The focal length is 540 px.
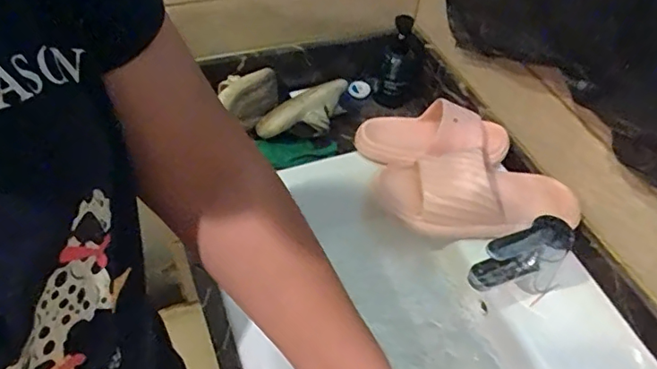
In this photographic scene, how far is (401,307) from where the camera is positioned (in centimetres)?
70.3

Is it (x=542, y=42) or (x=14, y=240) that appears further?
(x=542, y=42)

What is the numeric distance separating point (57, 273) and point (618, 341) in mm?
613

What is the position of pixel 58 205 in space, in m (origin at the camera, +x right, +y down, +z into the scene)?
(-0.122, 0.009, 0.242)

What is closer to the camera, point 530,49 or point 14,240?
point 14,240

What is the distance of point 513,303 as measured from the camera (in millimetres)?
660

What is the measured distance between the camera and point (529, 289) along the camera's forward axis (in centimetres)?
65.6

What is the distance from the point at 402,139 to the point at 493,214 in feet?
0.571

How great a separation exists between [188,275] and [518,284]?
1.516 feet

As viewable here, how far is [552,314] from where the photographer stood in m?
0.649

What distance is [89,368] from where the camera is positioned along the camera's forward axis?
29.8cm

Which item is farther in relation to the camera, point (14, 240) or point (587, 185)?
point (587, 185)

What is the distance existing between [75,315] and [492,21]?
65.9 centimetres

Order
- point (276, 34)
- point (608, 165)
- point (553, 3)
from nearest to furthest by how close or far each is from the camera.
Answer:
1. point (553, 3)
2. point (608, 165)
3. point (276, 34)

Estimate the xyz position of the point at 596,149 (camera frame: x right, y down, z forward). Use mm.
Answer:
(344, -45, 691)

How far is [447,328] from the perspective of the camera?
0.682 meters

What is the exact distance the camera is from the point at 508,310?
0.660 meters

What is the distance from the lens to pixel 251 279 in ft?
1.314

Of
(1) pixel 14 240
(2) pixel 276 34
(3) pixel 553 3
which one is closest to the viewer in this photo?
(1) pixel 14 240

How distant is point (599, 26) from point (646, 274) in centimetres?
31.9

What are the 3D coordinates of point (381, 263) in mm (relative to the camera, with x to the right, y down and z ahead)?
(72, 108, 731)

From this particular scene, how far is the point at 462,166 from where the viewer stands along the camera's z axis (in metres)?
0.683

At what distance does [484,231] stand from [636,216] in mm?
184
